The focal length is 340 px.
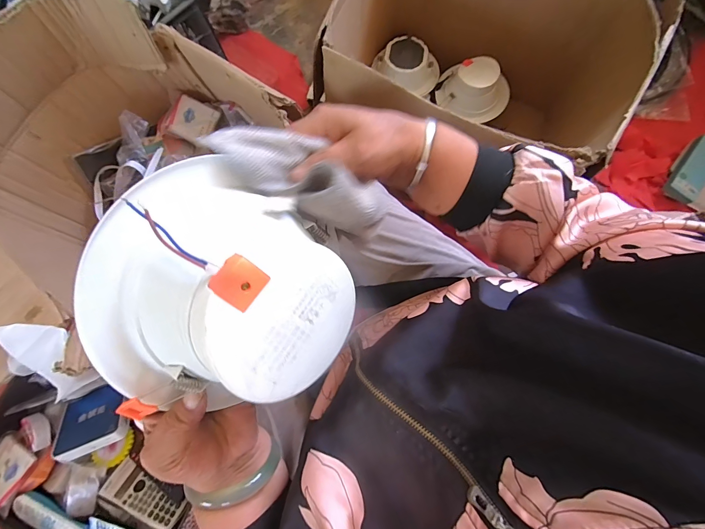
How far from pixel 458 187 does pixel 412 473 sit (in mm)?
225

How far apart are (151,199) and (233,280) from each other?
2.73 inches

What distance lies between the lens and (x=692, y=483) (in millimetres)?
120

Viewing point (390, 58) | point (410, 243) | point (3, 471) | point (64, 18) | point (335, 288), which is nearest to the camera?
point (335, 288)

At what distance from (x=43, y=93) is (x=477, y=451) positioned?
83.0cm

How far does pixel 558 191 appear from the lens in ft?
0.939

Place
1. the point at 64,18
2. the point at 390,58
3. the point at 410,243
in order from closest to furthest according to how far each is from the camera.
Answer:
the point at 410,243 → the point at 64,18 → the point at 390,58

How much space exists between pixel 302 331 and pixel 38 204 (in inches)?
29.90

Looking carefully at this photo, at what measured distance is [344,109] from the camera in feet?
0.838

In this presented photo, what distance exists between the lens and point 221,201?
0.725 ft

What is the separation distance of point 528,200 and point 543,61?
78.2 cm

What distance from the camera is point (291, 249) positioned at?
0.668ft

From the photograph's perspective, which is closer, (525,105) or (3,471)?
(3,471)

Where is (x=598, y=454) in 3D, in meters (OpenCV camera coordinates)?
(0.104, 0.081, 0.144)

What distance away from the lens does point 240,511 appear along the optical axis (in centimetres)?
26.3

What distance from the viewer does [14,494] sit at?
2.047 ft

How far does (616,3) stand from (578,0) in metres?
0.073

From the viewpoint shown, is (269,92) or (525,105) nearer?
(269,92)

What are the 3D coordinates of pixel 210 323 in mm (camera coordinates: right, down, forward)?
(-72, 30, 171)

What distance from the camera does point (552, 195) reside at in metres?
0.286

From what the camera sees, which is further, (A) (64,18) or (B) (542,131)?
(B) (542,131)

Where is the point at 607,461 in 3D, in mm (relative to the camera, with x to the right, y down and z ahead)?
(105, 81, 140)

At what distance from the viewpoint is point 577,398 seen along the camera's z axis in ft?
0.543
